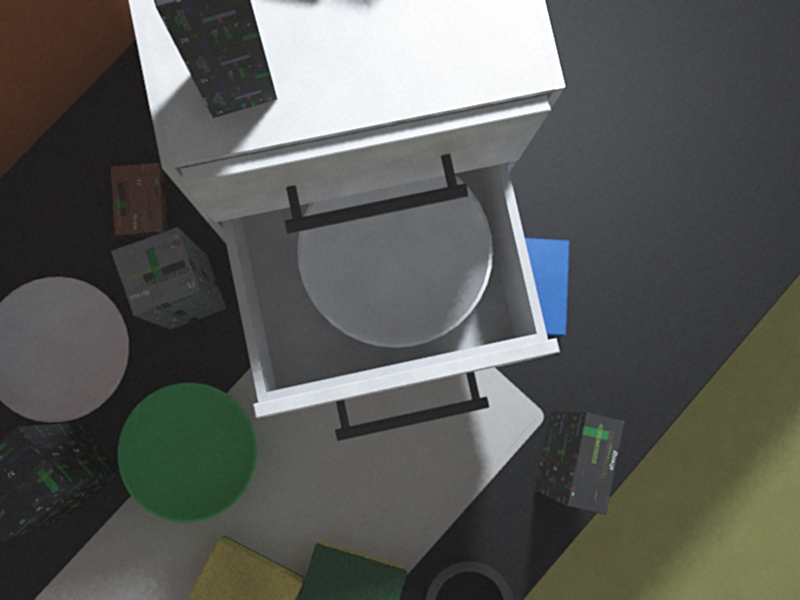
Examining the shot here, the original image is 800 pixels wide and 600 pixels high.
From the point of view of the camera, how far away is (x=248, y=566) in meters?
1.08

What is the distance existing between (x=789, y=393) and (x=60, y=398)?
1447 millimetres

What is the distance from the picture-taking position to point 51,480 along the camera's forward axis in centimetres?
91.4

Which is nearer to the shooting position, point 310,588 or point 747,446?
point 310,588

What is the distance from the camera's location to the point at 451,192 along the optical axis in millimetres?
758

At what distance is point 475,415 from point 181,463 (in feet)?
1.11

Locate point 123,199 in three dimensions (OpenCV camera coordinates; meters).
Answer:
(-0.315, -0.114, 1.126)

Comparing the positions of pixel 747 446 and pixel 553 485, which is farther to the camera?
pixel 747 446

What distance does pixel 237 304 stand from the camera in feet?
3.76

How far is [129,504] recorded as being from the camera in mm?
1116

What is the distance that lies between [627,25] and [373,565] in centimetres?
70.4

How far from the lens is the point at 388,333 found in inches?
37.28

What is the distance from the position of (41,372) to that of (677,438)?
1.28 meters

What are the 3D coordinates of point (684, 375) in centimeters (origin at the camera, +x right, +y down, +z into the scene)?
(33.3, 8.8, 115.8)

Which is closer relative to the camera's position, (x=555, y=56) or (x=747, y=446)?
(x=555, y=56)

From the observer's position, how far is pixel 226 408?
111.3 cm

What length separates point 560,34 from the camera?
119.4 cm

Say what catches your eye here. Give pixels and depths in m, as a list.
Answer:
- bowl [60,349]: 1.128 m
